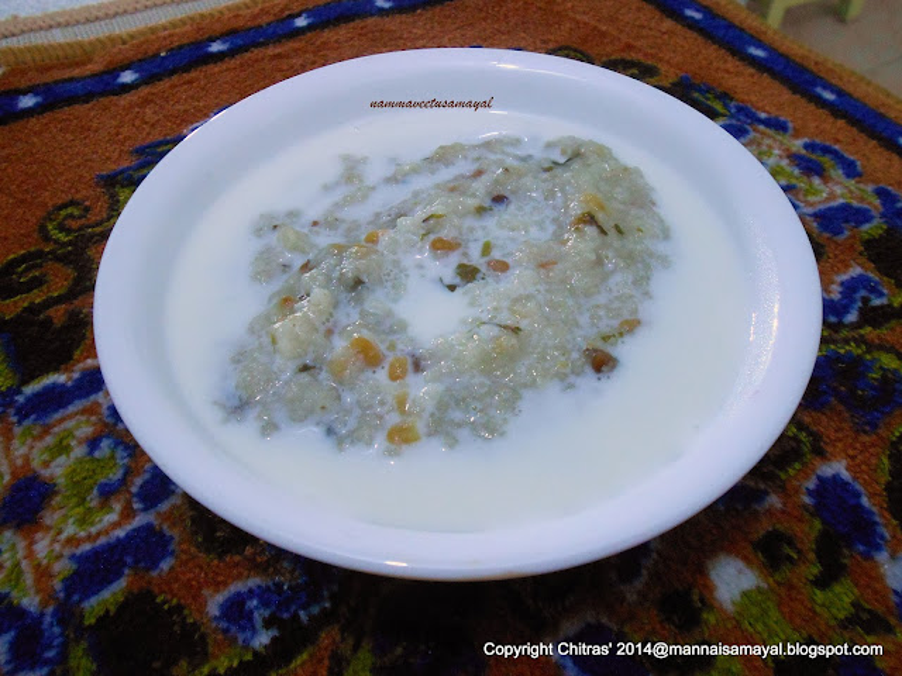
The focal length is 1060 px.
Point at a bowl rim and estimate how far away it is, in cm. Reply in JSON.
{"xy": [467, 544], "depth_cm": 21.3}
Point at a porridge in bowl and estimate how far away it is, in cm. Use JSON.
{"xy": [458, 321], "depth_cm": 26.7}
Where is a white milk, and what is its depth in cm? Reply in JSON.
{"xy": [547, 424], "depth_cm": 24.7}
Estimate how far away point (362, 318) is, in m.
0.267
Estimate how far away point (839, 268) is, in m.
0.312
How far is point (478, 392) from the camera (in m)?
0.250
